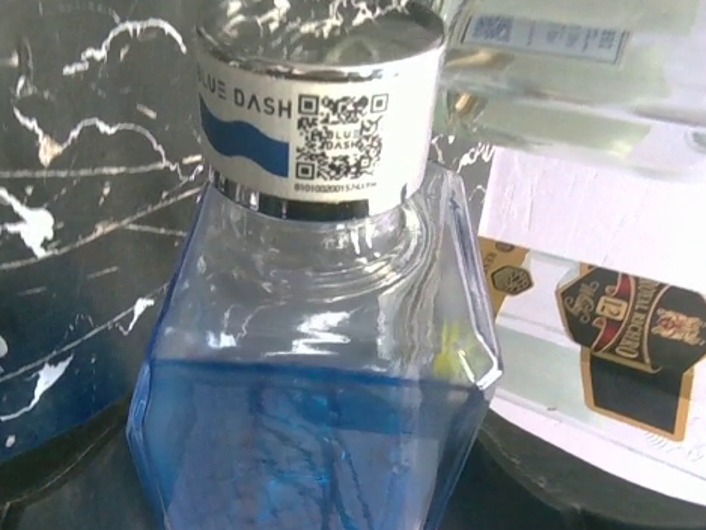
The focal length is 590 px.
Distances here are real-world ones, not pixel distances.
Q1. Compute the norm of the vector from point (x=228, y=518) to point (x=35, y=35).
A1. The distance is about 107 millimetres.

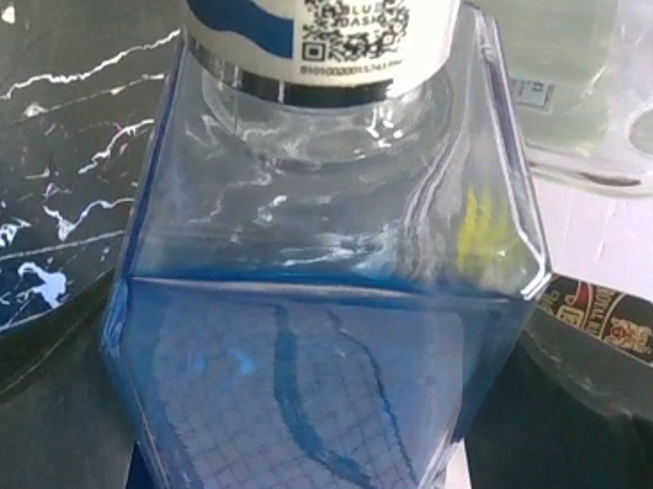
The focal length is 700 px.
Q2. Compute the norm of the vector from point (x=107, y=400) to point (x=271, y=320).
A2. The distance is about 36 millimetres.

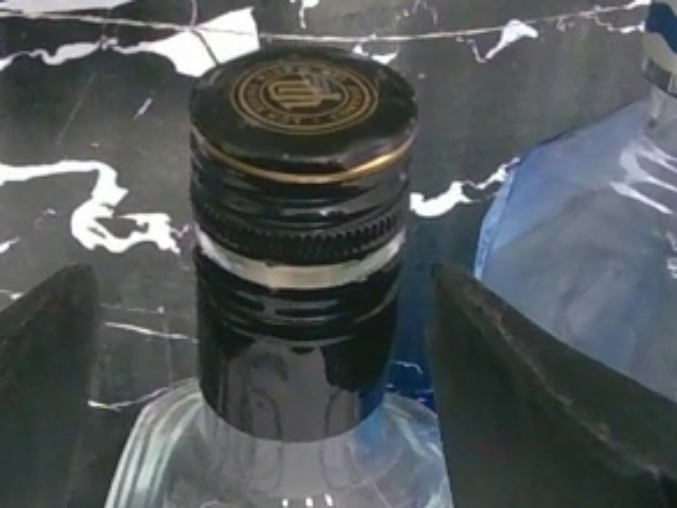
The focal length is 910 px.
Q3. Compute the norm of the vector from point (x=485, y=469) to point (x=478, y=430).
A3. The distance is about 5 millimetres.

